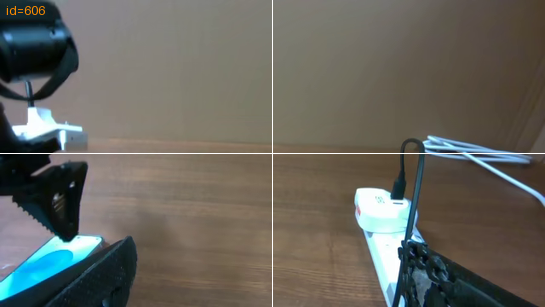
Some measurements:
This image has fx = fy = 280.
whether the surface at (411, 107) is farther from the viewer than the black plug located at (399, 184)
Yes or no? Yes.
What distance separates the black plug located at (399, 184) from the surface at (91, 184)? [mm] Around 494 millimeters.
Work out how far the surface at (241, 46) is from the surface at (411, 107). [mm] Around 386 millimeters.
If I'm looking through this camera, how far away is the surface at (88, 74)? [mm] Around 605 millimeters.
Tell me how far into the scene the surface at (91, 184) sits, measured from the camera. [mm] Around 481 millimeters.
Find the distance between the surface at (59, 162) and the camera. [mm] Around 550 millimeters.
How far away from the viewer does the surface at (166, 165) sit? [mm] Around 543 millimeters.
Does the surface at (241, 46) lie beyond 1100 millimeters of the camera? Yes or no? No.
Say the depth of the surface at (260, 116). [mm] Around 627 millimeters.
